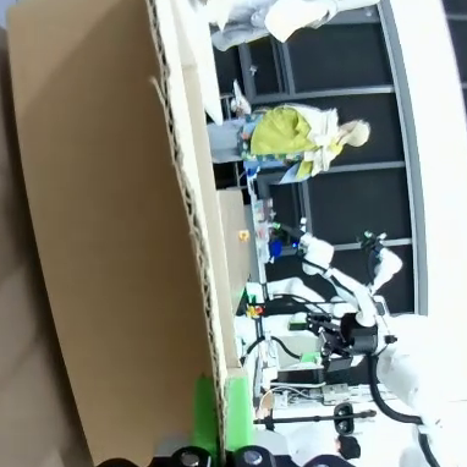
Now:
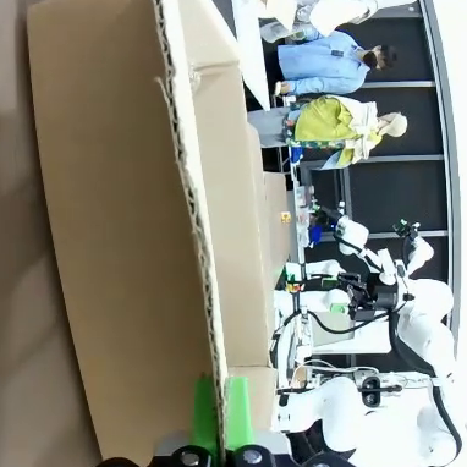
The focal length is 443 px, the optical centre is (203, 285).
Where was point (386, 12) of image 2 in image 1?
[343, 17]
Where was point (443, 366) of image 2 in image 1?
[431, 413]
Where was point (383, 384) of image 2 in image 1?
[356, 409]
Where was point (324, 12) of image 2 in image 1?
[280, 16]
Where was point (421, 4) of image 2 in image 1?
[378, 8]
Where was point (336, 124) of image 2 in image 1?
[294, 135]
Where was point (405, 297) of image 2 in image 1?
[386, 340]
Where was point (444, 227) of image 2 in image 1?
[408, 235]
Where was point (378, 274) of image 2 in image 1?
[354, 314]
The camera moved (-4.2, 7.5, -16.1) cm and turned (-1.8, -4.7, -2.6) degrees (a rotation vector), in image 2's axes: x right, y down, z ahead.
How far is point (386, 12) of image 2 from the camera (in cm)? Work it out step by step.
Same point in image 1: (343, 17)
Lens distortion: too large to triangulate
Depth by eye ≈ 415.5 cm
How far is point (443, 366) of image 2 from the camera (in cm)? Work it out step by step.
Same point in image 1: (431, 413)
Lens distortion: too large to triangulate
Depth by eye ≈ 96.5 cm
